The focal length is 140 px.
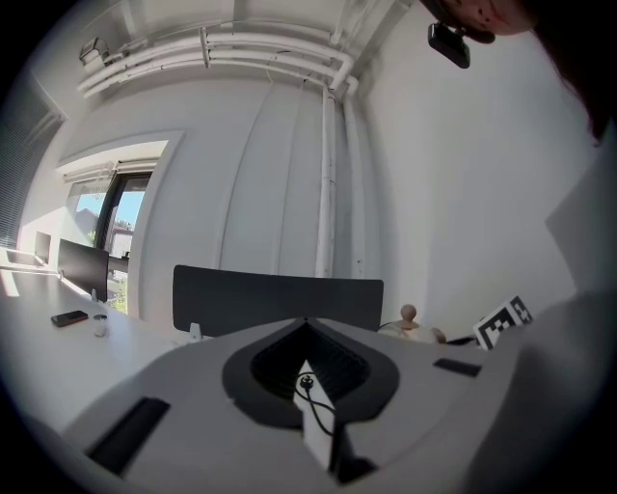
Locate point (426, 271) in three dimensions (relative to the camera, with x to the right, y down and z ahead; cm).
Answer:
(61.2, 12.9, 62.5)

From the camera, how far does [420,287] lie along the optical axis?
0.643m

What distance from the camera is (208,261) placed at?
65.0 centimetres

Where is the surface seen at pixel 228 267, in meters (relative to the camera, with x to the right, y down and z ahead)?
(-0.400, 0.106, 0.677)

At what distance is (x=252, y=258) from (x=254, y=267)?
1.98 inches

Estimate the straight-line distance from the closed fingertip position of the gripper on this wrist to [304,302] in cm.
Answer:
39.4

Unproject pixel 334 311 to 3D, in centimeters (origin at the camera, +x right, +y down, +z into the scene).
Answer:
(9.3, 23.4, 49.7)

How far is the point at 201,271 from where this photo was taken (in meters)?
0.417

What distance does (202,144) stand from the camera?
700mm

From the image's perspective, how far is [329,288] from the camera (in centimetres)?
50.1

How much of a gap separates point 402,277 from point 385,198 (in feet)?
1.857

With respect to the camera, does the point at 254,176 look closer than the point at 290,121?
Yes

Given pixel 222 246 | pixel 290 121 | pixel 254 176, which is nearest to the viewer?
pixel 222 246

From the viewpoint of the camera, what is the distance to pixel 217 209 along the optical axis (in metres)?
0.692

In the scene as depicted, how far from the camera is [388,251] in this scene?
89.0 cm

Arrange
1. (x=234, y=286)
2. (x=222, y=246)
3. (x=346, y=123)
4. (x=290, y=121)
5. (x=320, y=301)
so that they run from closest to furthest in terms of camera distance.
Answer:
(x=234, y=286) < (x=320, y=301) < (x=222, y=246) < (x=290, y=121) < (x=346, y=123)

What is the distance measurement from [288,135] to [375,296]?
111.3cm

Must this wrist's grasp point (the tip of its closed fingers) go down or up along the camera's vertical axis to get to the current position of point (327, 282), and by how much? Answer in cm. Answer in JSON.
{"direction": "down", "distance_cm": 7.2}

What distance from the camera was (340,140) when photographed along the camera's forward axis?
996 millimetres

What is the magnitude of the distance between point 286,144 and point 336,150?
1.235 ft

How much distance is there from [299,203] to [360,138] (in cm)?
90.3

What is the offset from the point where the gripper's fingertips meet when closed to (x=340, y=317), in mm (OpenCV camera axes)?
(112, 210, 389)

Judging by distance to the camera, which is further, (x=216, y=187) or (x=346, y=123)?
(x=346, y=123)

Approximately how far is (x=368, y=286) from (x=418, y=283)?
0.378 m

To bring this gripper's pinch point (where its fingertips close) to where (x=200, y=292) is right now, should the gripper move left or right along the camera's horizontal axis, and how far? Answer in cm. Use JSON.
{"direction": "left", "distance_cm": 37.1}

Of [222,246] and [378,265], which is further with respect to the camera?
[378,265]

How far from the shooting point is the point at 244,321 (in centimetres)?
43.4
